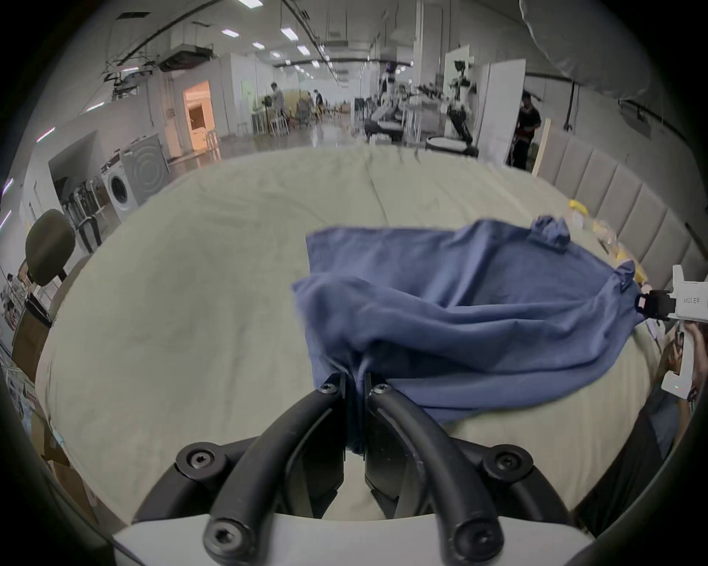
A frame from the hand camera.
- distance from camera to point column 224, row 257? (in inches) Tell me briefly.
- In this image, the depth of point column 224, row 257 is roughly 10.3 in.
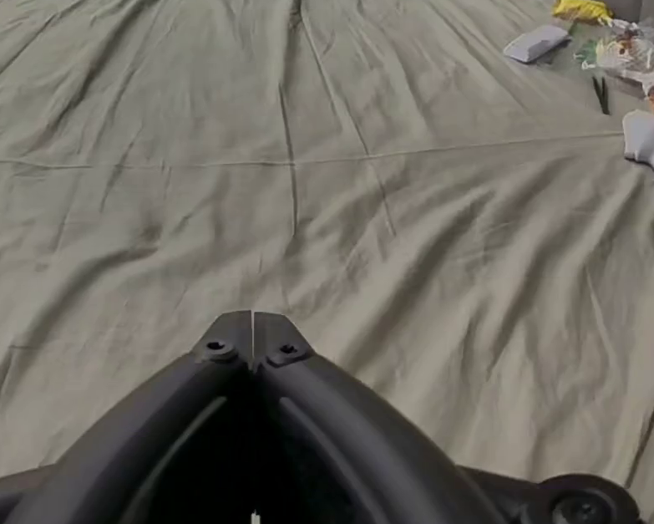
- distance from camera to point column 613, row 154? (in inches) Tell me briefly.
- In this image, the depth of point column 613, row 154 is roughly 18.8 in.
